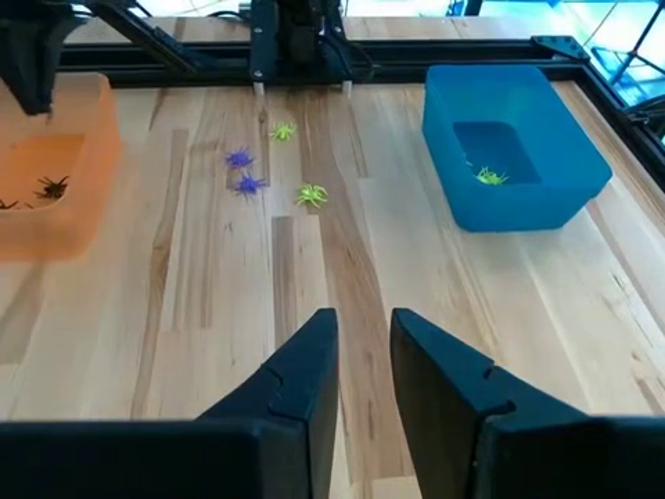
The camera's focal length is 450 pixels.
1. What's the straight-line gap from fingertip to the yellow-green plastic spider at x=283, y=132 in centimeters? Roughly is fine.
Around 42 cm, I'd say.
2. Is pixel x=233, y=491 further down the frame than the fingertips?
Yes.
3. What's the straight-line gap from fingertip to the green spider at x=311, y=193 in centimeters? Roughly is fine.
Around 34 cm, I'd say.
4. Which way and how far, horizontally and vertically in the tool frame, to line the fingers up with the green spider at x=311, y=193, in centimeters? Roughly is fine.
Go 3 cm to the left and 5 cm down.
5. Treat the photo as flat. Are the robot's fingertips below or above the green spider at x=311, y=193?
In the photo, the robot's fingertips are below the green spider at x=311, y=193.
